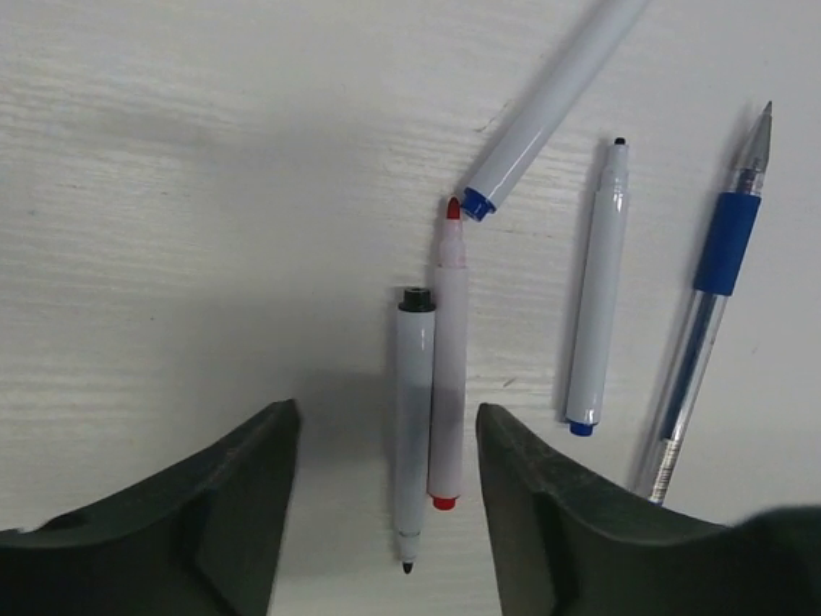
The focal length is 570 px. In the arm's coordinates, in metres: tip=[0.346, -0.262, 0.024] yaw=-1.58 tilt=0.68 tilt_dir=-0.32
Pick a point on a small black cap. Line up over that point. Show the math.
Small black cap: pixel (415, 301)
Where the gripper would land: (379, 401)
Gap right in the image ≈ 0.009 m
Gap up in the image ≈ 0.029 m
Image right, in the arm's axes = (cos(yaw), sin(yaw)) = (cos(-1.58), sin(-1.58)) = (-0.009, -1.000)
Image up, in the arm's axes = (-sin(yaw), cos(yaw)) = (1.000, -0.009)
Move = gap right × image right + gap up × image up = 0.009 × (-0.009, -1.000) + 0.029 × (1.000, -0.009) = (0.029, -0.009) m
Target = tip + move = (0.346, -0.262) + (0.029, -0.009) = (0.375, -0.271) m
Distance to move = √(0.029² + (-0.009)²) = 0.030 m
Lined up already (within 0.02 m)? 0.030 ≥ 0.02, so no
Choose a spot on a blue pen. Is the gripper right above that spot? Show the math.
Blue pen: pixel (737, 207)
Where the gripper would land: (379, 401)
Gap right in the image ≈ 0.103 m
Gap up in the image ≈ 0.053 m
Image right, in the arm's axes = (cos(yaw), sin(yaw)) = (cos(-1.58), sin(-1.58)) = (-0.009, -1.000)
Image up, in the arm's axes = (-sin(yaw), cos(yaw)) = (1.000, -0.009)
Move = gap right × image right + gap up × image up = 0.103 × (-0.009, -1.000) + 0.053 × (1.000, -0.009) = (0.052, -0.103) m
Target = tip + move = (0.346, -0.262) + (0.052, -0.103) = (0.398, -0.365) m
Distance to move = √(0.052² + (-0.103)²) = 0.115 m
Lined up (within 0.02 m)? 0.115 ≥ 0.02, so no
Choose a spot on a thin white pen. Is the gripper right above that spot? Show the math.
Thin white pen: pixel (612, 200)
Where the gripper would land: (379, 401)
Gap right in the image ≈ 0.066 m
Gap up in the image ≈ 0.055 m
Image right, in the arm's axes = (cos(yaw), sin(yaw)) = (cos(-1.58), sin(-1.58)) = (-0.009, -1.000)
Image up, in the arm's axes = (-sin(yaw), cos(yaw)) = (1.000, -0.009)
Move = gap right × image right + gap up × image up = 0.066 × (-0.009, -1.000) + 0.055 × (1.000, -0.009) = (0.054, -0.066) m
Target = tip + move = (0.346, -0.262) + (0.054, -0.066) = (0.400, -0.328) m
Distance to move = √(0.054² + (-0.066)²) = 0.085 m
Lined up (within 0.02 m)? 0.085 ≥ 0.02, so no
